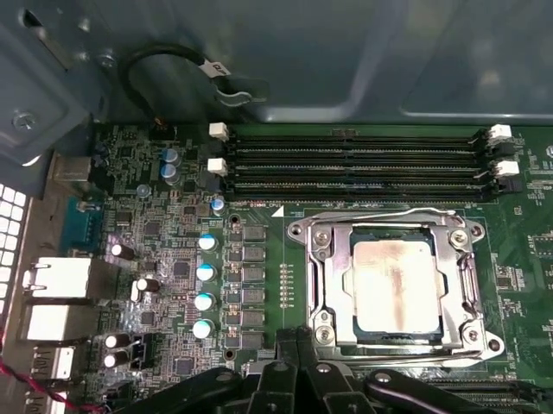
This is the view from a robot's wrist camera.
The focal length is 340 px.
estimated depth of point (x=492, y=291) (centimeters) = 17.0
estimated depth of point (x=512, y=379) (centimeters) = 15.9
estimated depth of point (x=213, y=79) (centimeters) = 16.3
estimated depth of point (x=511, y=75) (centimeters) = 15.8
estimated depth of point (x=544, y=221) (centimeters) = 18.0
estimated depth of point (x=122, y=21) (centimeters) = 12.9
